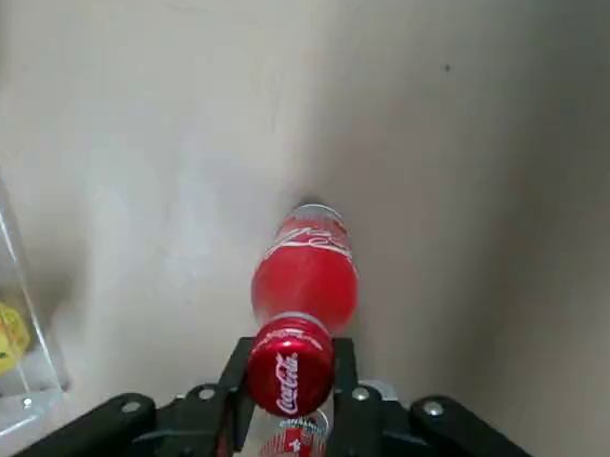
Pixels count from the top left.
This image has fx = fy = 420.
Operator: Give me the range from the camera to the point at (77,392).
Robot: approximately 14.1 in
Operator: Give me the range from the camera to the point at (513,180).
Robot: approximately 12.0 in
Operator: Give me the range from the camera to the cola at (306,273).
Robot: approximately 7.0 in
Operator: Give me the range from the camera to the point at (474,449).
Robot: approximately 3.4 in
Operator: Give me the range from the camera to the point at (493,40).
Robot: approximately 11.3 in
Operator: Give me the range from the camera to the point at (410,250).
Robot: approximately 12.5 in
